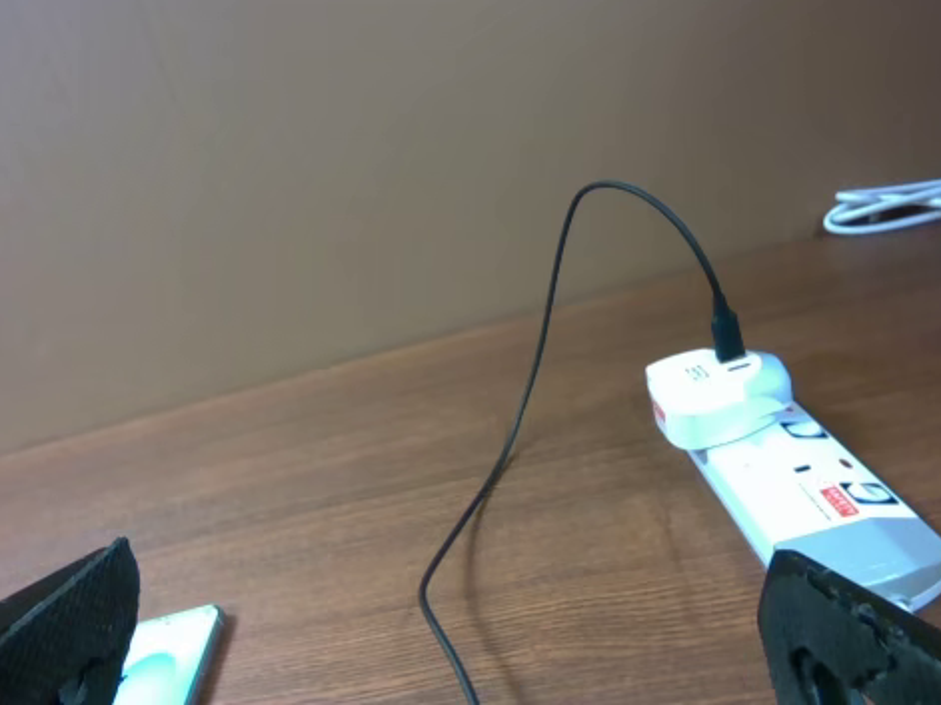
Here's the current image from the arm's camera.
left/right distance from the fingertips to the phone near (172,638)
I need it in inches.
left by 6 in

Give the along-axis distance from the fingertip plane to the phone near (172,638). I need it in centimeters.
about 19 cm

